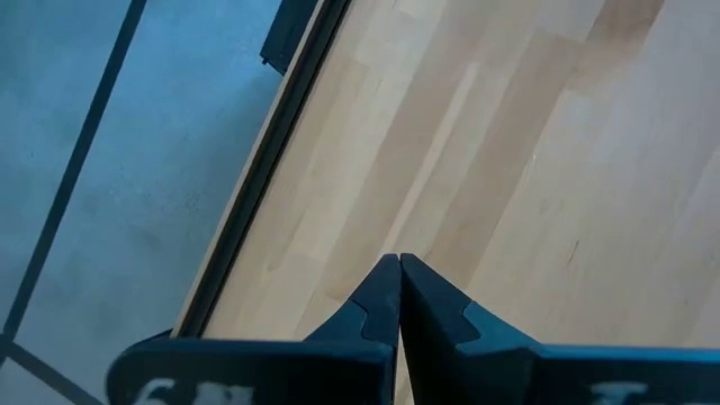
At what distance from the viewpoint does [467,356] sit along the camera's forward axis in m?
0.054

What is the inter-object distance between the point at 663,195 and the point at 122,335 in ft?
5.697

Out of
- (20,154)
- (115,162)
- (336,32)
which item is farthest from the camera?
(20,154)

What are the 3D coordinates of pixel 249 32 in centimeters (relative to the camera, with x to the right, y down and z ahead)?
(-43.2, -65.9, 137.1)

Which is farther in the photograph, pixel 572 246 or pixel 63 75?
pixel 63 75

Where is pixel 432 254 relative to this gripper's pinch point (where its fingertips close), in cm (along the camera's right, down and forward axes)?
(6.1, 3.1, 26.4)

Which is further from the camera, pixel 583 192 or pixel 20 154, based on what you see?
pixel 20 154

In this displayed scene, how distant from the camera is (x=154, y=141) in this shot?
1.440 metres

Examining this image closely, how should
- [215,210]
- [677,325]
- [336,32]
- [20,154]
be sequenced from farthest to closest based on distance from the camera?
[20,154] > [215,210] > [336,32] > [677,325]

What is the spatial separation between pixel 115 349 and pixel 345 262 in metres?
1.515

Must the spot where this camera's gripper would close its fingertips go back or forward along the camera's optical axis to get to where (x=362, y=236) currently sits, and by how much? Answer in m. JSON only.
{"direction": "forward", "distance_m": 0.279}

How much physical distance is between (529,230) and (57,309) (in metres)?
1.888

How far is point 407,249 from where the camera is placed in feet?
1.242

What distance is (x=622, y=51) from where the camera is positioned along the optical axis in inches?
13.51

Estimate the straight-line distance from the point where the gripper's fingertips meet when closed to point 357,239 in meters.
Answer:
0.281

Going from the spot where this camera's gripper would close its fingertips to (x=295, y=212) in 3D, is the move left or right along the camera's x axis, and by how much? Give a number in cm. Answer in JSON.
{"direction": "left", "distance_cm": 8.5}

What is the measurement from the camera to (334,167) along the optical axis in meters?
0.398

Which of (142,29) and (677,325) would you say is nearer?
(677,325)

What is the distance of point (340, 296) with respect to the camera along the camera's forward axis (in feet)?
1.285

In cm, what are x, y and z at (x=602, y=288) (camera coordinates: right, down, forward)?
(22.5, 7.8, 34.0)

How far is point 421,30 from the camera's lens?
38.3 cm

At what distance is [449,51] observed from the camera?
0.377 metres

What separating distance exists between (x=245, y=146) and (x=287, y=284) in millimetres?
1055

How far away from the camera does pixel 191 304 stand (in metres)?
0.414

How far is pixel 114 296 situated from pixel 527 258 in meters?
1.625

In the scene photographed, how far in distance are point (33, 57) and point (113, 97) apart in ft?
1.549

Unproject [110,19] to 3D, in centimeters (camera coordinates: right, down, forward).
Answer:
(-105.9, -78.2, 151.1)
